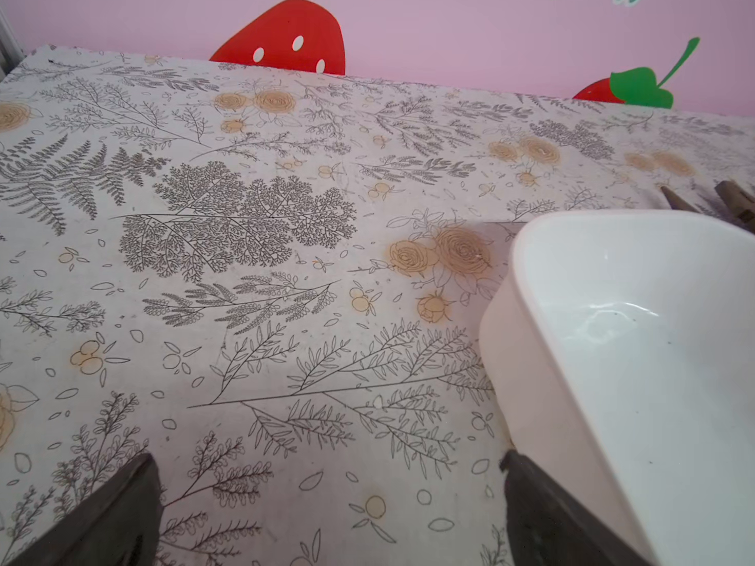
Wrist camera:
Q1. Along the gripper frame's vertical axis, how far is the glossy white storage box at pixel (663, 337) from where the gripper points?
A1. down: 1.5in

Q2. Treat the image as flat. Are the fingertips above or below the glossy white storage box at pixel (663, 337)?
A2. below

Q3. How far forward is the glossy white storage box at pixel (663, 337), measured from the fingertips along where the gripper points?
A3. 4.1in

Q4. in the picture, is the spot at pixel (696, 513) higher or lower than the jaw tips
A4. lower

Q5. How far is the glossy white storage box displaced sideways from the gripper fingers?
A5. right: 7.6in

